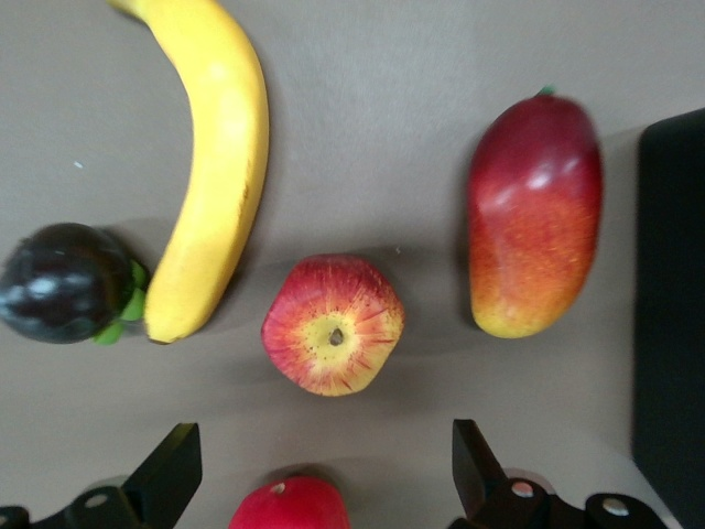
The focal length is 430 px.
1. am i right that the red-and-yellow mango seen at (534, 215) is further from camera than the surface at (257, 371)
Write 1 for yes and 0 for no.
0
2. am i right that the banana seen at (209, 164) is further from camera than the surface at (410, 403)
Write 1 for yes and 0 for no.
0
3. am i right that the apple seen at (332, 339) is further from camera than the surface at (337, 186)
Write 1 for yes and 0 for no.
0
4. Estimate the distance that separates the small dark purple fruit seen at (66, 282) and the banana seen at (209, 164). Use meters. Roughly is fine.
around 0.09 meters
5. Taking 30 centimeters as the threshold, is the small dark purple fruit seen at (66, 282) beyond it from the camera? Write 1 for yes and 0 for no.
0
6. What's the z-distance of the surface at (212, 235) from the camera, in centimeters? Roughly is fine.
around 21 centimeters
